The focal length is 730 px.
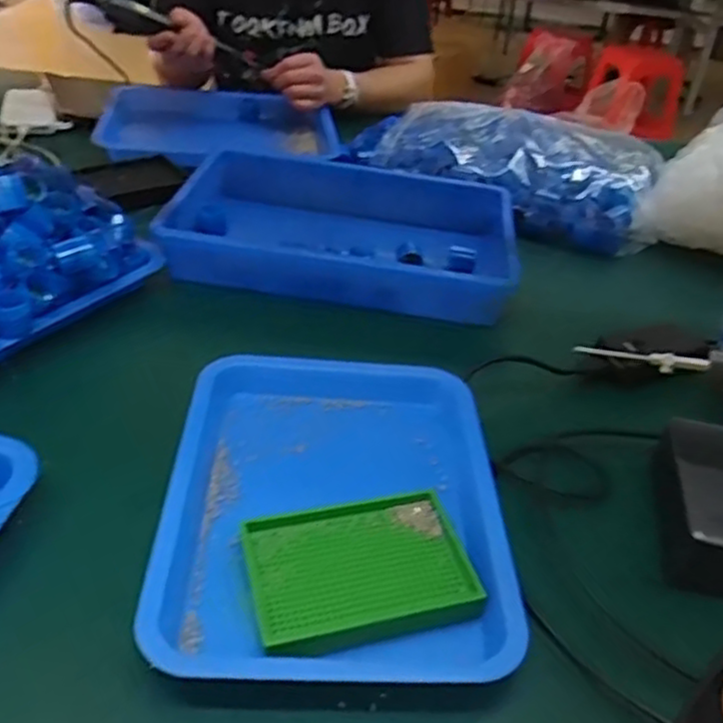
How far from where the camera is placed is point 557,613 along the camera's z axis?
46.8 cm

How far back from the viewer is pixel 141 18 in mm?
1037

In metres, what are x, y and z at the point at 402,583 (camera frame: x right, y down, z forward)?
(0.027, 0.142, 0.473)

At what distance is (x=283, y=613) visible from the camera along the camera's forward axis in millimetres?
443

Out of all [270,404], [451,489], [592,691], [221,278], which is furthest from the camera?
[221,278]

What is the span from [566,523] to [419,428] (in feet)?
0.46

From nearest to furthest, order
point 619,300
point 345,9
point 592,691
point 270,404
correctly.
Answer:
point 592,691, point 270,404, point 619,300, point 345,9

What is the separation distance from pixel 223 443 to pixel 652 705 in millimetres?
339

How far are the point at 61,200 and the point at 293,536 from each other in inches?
16.73

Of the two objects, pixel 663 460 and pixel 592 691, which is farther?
pixel 663 460

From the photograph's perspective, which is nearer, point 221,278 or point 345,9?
point 221,278

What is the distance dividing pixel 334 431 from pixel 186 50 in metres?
0.71

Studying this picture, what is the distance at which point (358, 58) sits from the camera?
132.8 cm

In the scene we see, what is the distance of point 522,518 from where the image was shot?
509 mm

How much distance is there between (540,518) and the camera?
514 mm

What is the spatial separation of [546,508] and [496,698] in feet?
0.45

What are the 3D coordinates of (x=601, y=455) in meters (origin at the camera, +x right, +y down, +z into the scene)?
(0.192, 0.075, 0.580)

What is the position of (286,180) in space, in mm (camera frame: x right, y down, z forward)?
(-99, -239, 950)

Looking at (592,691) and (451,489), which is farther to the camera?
(451,489)

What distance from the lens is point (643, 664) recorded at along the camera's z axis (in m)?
0.45

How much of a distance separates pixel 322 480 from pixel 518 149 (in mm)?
595

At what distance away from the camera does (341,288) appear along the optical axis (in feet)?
2.48

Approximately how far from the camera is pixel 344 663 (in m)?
0.42
